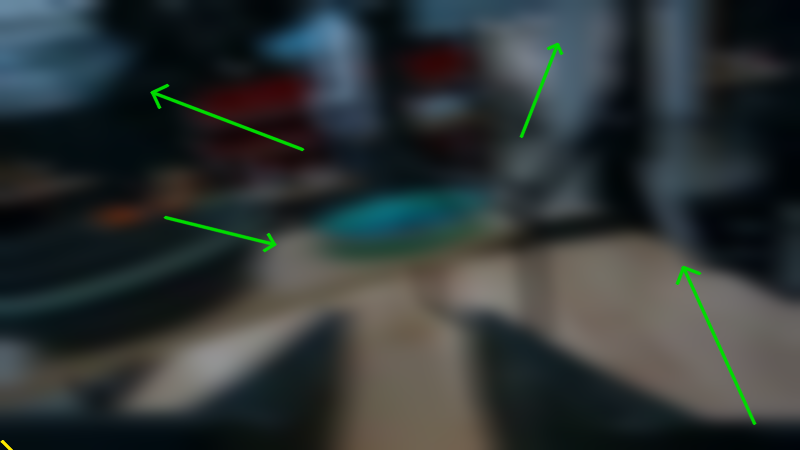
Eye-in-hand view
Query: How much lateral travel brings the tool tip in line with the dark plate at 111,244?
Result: 23.2 centimetres left
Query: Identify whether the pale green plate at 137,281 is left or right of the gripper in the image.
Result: left
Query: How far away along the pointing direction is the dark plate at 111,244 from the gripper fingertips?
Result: 25.5 centimetres
